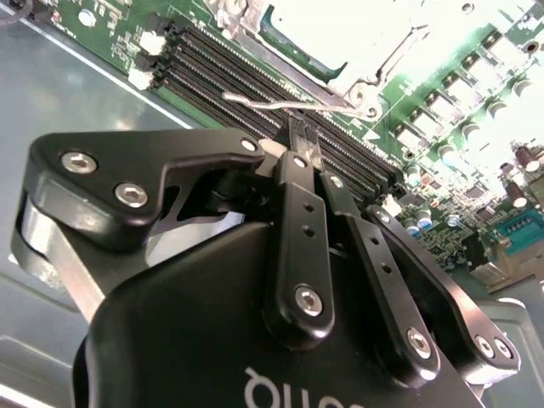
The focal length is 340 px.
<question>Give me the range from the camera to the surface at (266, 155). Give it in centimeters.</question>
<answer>13 centimeters</answer>
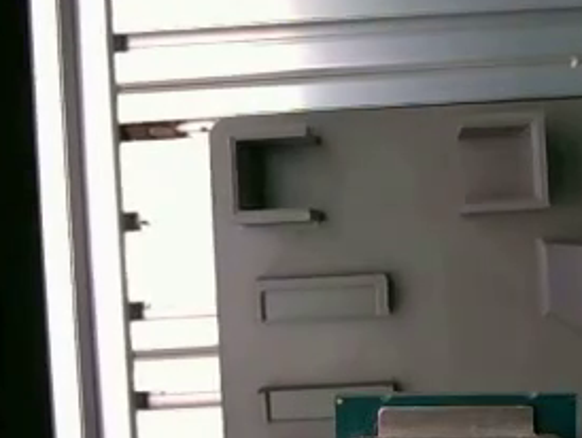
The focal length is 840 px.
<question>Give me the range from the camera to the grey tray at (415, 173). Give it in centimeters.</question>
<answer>36 centimeters</answer>
